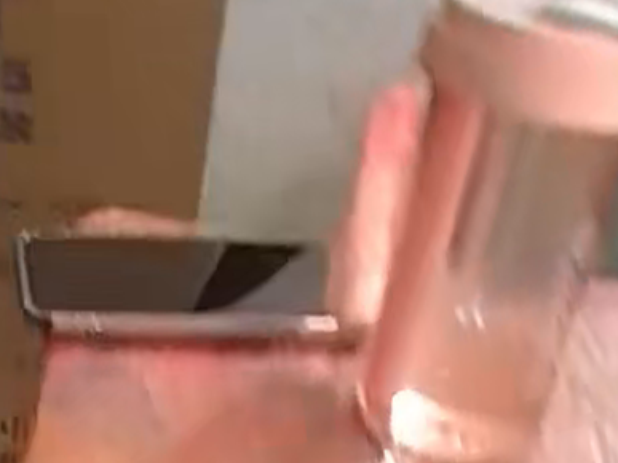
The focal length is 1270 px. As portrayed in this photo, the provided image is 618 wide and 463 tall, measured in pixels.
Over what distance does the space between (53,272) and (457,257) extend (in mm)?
512

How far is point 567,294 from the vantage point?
463 millimetres

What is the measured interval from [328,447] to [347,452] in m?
0.013

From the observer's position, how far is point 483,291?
1.571 feet

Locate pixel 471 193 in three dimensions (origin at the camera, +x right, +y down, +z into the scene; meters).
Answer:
(0.058, -0.014, 0.464)

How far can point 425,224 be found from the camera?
49.6cm

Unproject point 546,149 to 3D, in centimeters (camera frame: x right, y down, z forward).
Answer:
(7.5, -2.6, 41.6)

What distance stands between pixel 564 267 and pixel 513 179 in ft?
0.132

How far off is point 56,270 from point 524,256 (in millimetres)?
541

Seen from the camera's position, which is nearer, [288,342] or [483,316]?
[483,316]

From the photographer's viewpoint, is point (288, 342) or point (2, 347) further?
point (2, 347)

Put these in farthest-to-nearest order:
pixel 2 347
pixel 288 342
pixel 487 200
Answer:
pixel 2 347
pixel 288 342
pixel 487 200

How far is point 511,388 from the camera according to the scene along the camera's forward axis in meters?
0.491

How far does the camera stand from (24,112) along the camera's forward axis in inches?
56.81

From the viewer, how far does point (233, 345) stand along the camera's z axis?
561mm

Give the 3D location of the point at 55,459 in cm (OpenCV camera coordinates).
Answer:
(-9.0, 8.1, 44.8)

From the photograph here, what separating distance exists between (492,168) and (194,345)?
173 millimetres

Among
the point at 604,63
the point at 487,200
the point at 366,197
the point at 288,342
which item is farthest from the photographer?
the point at 288,342

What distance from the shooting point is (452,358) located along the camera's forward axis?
0.503m

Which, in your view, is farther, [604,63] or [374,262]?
[374,262]

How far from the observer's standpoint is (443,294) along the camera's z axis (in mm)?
502

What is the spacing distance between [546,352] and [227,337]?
0.148 m

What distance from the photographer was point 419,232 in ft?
1.646
